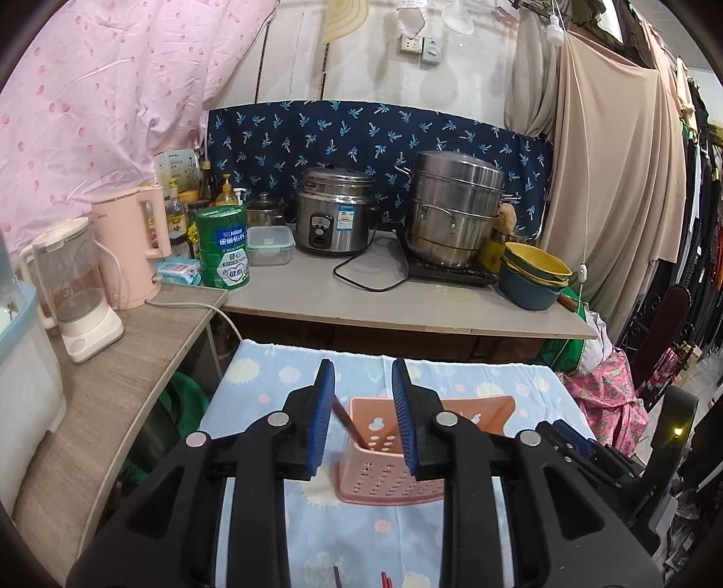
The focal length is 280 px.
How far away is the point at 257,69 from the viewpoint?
839 millimetres

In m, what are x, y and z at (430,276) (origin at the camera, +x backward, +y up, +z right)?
(-0.788, 0.049, 0.198)

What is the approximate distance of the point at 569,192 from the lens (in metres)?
0.845

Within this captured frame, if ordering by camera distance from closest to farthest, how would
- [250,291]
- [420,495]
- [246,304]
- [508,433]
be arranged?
[420,495] < [508,433] < [246,304] < [250,291]

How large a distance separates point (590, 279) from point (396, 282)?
105.3cm

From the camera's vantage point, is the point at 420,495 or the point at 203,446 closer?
the point at 203,446

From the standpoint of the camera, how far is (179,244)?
68.2 cm

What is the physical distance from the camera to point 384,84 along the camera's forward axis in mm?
906

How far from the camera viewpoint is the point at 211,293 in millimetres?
552

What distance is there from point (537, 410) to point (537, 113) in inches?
44.56

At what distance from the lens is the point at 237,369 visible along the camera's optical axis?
429 mm

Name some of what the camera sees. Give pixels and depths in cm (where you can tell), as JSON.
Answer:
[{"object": "dark red chopstick", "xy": [344, 419]}, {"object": "rice cooker", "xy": [335, 217], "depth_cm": 78.5}, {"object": "stacked steel steamer pot", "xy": [452, 213], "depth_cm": 69.2}]

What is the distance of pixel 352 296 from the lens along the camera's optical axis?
67.0 cm

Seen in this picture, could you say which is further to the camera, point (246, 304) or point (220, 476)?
point (246, 304)

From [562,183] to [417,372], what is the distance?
98.8 cm

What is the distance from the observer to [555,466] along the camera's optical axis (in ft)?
0.163

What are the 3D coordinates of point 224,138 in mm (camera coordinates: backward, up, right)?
(-909, 636, -566)

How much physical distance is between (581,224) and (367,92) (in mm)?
1051
